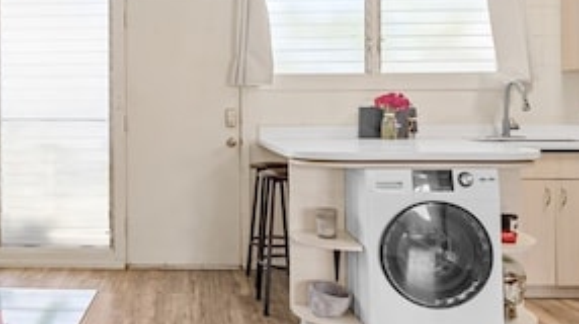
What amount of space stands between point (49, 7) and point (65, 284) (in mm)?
2039

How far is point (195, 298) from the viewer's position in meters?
3.84

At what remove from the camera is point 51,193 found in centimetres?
435

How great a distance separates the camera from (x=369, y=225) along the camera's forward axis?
3.06m

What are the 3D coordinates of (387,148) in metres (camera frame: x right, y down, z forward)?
(0.46, -0.08, 3.22)

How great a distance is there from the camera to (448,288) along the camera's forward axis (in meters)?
3.18

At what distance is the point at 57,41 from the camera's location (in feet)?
14.0

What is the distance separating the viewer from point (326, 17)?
4.55 metres

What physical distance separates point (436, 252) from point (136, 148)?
2233 mm

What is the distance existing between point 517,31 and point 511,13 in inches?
5.3

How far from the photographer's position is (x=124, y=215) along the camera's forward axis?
441cm

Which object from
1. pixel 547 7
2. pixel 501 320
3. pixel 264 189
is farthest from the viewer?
pixel 547 7

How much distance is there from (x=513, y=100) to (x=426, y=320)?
2197mm

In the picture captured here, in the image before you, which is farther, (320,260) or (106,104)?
(106,104)

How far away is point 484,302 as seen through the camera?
3187mm

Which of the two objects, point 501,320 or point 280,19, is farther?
point 280,19

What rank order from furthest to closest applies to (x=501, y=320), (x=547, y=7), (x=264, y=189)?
(x=547, y=7)
(x=264, y=189)
(x=501, y=320)

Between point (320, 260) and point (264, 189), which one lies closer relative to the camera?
point (320, 260)

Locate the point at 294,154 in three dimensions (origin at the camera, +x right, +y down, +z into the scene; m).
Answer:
(0.01, -0.04, 3.13)

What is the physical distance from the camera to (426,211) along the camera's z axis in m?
3.12

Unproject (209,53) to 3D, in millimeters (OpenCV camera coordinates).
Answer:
(-597, -805, 4432)

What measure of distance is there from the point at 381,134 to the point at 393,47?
31.1 inches

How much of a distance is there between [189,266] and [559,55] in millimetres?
3043
